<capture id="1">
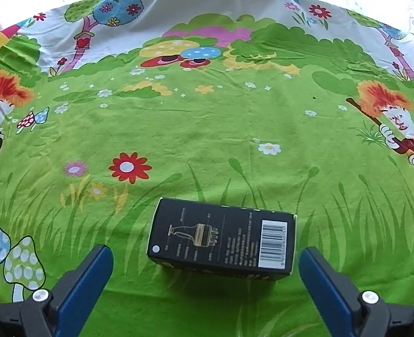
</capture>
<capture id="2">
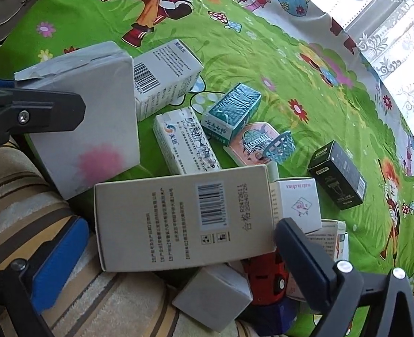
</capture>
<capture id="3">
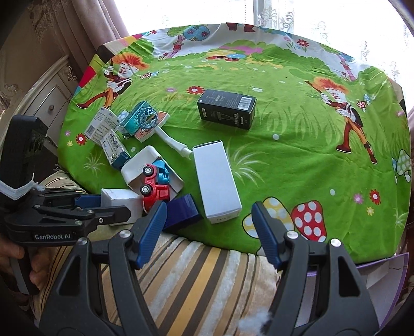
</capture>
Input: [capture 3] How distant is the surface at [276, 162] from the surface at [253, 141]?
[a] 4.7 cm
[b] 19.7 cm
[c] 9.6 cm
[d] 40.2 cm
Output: [a]
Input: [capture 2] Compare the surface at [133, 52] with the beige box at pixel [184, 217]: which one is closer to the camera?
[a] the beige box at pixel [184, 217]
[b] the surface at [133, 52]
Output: [a]
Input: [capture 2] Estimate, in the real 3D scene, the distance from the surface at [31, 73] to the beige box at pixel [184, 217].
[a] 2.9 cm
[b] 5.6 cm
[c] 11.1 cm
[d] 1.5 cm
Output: [c]
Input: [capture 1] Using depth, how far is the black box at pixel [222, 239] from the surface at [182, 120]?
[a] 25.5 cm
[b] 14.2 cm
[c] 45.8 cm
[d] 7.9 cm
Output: [b]
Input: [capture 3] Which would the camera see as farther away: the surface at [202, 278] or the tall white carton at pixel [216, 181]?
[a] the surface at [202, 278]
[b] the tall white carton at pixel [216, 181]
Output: [b]
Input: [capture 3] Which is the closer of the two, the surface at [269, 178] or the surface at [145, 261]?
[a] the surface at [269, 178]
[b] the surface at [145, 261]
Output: [b]
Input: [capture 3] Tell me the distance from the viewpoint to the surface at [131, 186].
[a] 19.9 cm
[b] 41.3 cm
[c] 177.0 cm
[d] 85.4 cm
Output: [a]
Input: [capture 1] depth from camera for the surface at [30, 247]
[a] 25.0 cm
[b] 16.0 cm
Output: [b]
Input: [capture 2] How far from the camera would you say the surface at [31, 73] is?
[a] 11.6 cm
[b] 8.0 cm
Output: [b]
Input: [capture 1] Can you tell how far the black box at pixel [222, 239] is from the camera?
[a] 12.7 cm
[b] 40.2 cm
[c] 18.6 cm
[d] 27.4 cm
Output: [a]
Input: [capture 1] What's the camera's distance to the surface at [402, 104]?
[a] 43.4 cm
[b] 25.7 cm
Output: [b]
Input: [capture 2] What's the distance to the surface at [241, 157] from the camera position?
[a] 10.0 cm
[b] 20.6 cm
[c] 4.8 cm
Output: [b]
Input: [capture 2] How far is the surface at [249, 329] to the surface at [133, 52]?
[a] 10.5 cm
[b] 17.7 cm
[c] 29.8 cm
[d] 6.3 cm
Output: [c]
